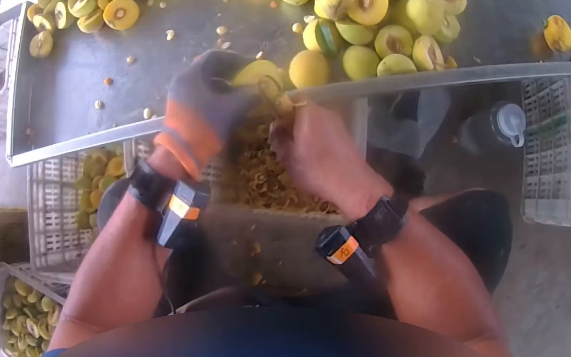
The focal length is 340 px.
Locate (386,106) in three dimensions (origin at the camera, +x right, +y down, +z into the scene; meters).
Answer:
(0.269, -0.184, 0.850)

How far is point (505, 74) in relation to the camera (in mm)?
422

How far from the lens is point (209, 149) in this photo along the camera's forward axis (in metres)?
0.330

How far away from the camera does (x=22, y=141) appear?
0.551 metres

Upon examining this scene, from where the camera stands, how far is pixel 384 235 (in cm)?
32.5

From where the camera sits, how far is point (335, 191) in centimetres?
34.0

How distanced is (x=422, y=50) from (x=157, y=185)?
1.317 feet

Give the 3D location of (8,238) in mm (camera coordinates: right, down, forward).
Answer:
(-902, 207, 826)

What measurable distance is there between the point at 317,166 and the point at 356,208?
0.059m

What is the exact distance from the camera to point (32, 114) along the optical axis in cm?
56.2

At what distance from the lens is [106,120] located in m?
0.532

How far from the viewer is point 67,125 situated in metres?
0.547

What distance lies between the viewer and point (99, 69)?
0.540 m

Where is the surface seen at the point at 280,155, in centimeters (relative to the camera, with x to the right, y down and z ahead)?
(-0.5, -2.6, 37.3)

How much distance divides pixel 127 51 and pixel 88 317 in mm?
466
